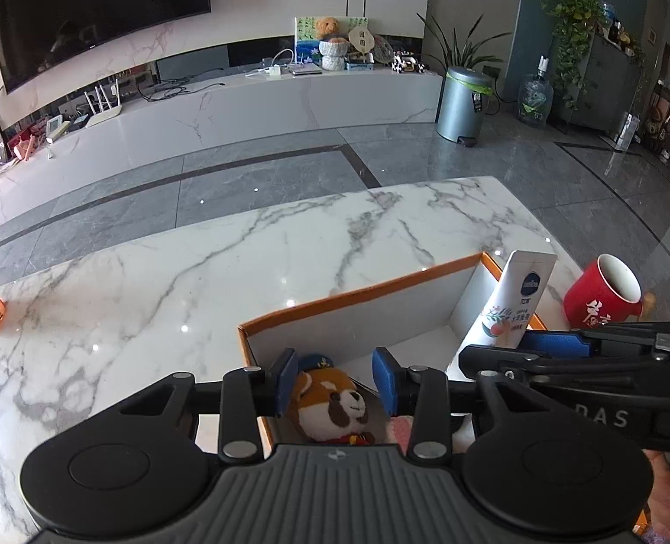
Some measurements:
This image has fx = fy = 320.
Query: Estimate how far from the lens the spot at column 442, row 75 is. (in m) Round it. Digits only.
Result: 1.56
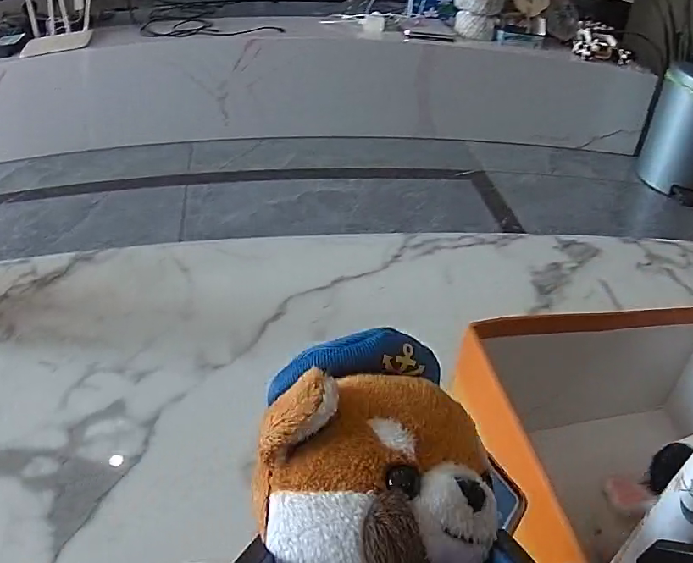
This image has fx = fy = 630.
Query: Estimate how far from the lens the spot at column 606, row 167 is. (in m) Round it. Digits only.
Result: 1.87
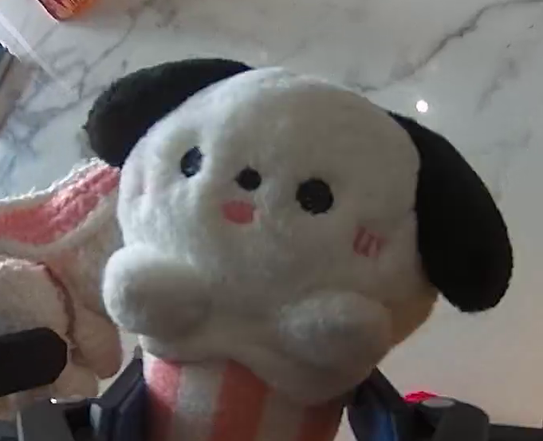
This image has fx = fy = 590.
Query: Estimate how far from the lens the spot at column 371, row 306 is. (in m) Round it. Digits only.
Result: 0.09
